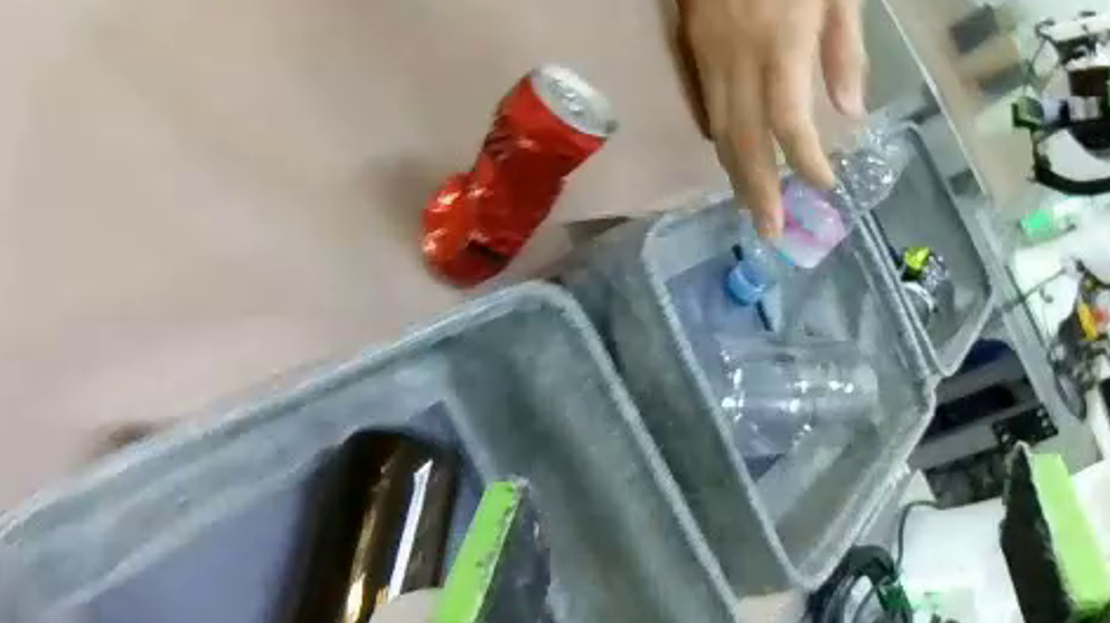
[INFO] the red can width: 1.8 in.
[INFO] the red can depth: 15.3 in.
[INFO] the red can major axis length: 5.0 in.
